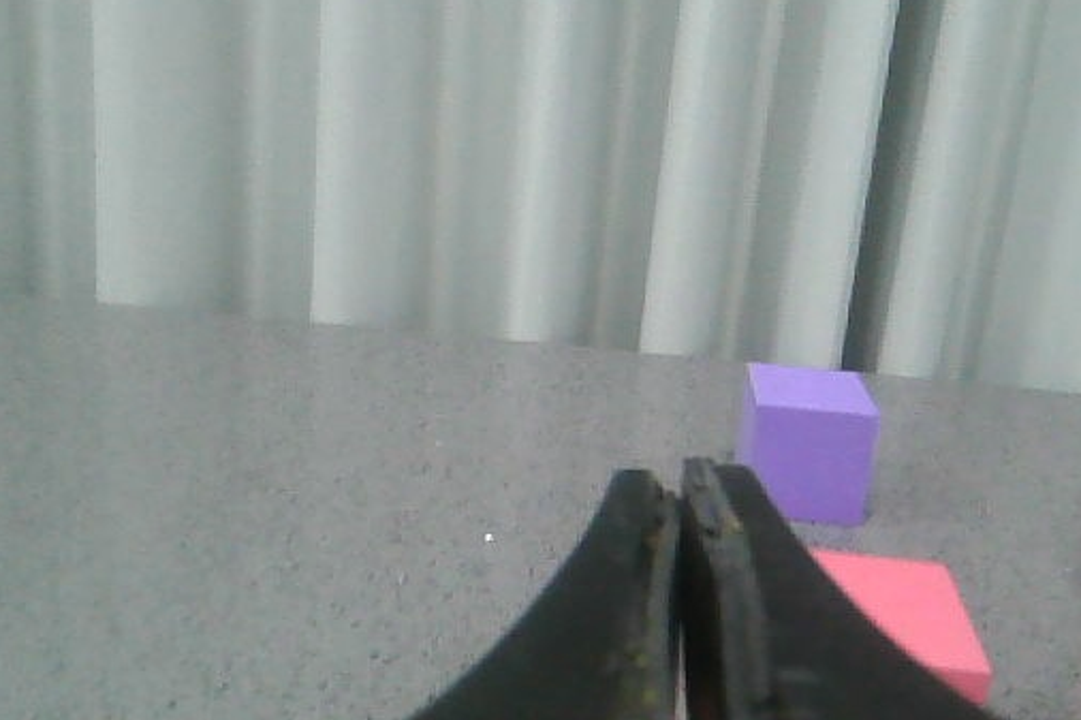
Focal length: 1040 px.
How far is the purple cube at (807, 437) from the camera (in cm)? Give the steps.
True span ≈ 7.9 cm
Edges: (799, 520), (814, 369)
Apparent span = √((814 - 799)² + (520 - 369)²) = 152 px
Distance = focal length · true span / apparent span = 1040 · 7.9 / 152 = 54.1 cm
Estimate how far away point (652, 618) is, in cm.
8.9
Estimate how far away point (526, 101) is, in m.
0.701
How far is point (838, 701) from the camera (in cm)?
7.1
